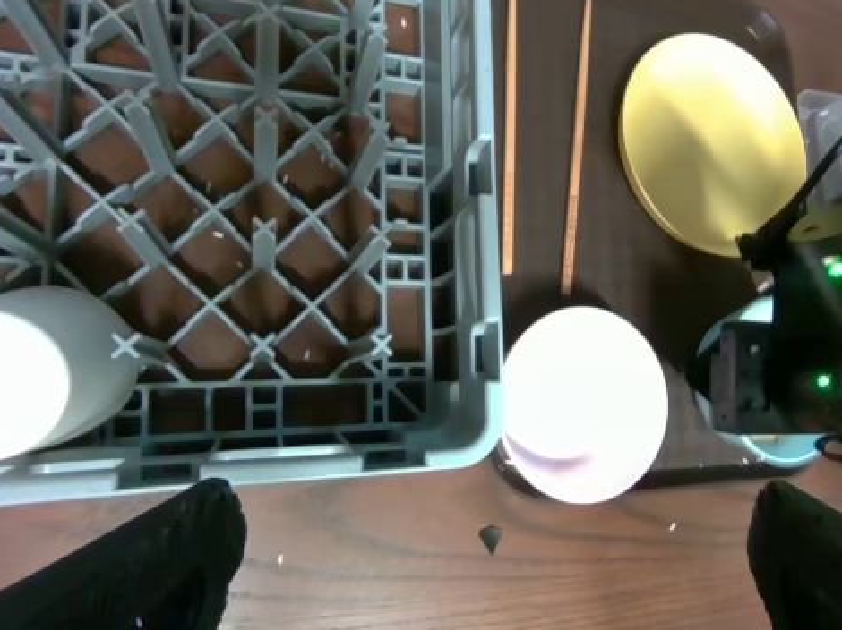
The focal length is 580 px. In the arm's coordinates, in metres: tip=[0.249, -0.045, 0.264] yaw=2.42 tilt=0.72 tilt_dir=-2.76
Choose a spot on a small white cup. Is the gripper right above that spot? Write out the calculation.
Small white cup: pixel (20, 380)
Spot straight below the gripper: (330, 442)
Gap right in the picture ≈ -0.117 m
Gap up in the picture ≈ 0.025 m
Picture right, in the arm's axes = (cos(yaw), sin(yaw)) = (cos(2.42), sin(2.42)) = (-0.751, 0.661)
Picture up, in the arm's axes = (-sin(yaw), cos(yaw)) = (-0.661, -0.751)
Move = gap right × picture right + gap up × picture up = -0.117 × (-0.751, 0.661) + 0.025 × (-0.661, -0.751) = (0.071, -0.096) m
New position = tip + move = (0.249, -0.045) + (0.071, -0.096) = (0.320, -0.141) m
Distance to move = √(0.071² + (-0.096)²) = 0.119 m
Lined up (within 0.02 m)? 0.119 ≥ 0.02, so no
